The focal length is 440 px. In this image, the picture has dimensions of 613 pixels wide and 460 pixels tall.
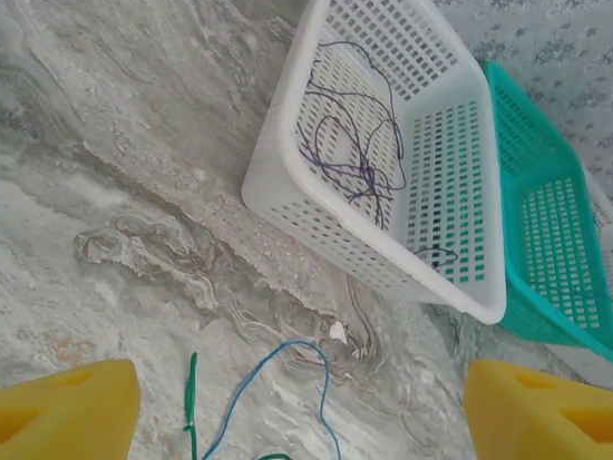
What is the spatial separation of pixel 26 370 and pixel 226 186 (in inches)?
7.28

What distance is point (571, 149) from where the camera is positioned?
0.689 m

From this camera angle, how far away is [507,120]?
0.663 metres

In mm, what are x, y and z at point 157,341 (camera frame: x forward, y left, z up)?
(274, 94, -70)

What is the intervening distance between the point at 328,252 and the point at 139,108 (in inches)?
7.31

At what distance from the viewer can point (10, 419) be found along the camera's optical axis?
0.072 m

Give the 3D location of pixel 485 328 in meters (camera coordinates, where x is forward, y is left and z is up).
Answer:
(0.566, -0.229, -0.125)

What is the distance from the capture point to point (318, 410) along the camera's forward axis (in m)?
0.344

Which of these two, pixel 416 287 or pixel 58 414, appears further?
pixel 416 287

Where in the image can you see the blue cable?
(261,365)

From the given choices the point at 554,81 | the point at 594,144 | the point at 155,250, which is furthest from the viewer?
the point at 594,144

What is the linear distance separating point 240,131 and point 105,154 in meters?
0.123

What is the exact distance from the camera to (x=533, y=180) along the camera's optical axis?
727 millimetres

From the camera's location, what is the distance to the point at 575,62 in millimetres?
611

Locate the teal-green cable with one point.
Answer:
(192, 397)

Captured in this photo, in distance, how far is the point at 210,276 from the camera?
0.314 meters

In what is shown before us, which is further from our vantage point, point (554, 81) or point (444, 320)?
point (554, 81)

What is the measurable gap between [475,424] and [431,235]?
0.377 metres

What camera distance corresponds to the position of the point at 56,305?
241 millimetres
